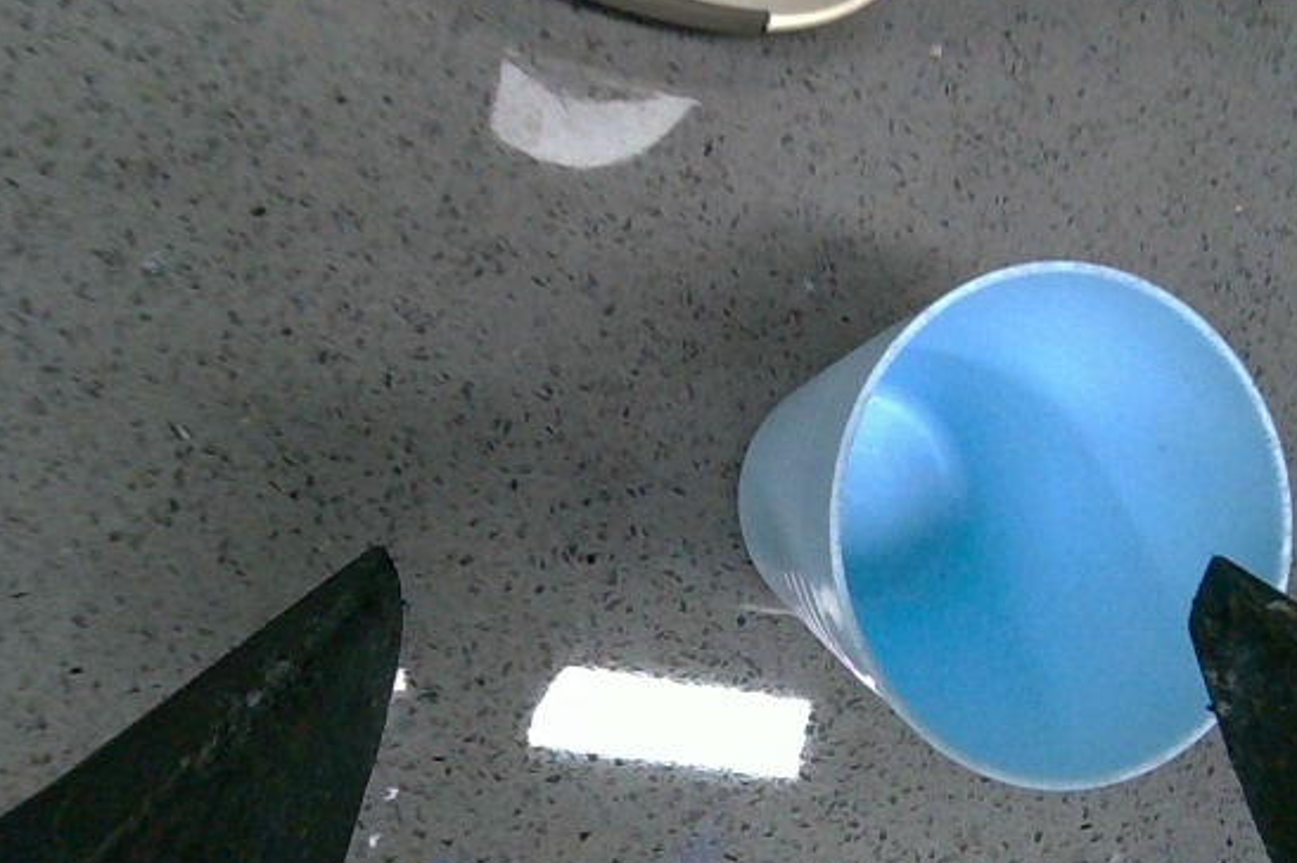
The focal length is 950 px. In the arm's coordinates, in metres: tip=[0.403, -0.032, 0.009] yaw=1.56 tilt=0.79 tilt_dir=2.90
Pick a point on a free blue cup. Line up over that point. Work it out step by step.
Free blue cup: at (994, 503)
Where the gripper would land: (627, 617)
Offset right in the image ≈ 0.076 m
Offset up in the image ≈ 0.026 m
Image right, in the arm's axes = (cos(yaw), sin(yaw)) = (cos(1.56), sin(1.56)) = (0.011, 1.000)
Image up, in the arm's axes = (-sin(yaw), cos(yaw)) = (-1.000, 0.011)
Move = offset right · image right + offset up · image up = 0.076 · (0.011, 1.000) + 0.026 · (-1.000, 0.011) = (-0.025, 0.076) m
New position = tip + move = (0.403, -0.032) + (-0.025, 0.076) = (0.378, 0.044) m
Distance to move = √((-0.025)² + 0.076²) = 0.080 m
Lined up before the move (within 0.02 m)? 0.080 ≥ 0.02, so no
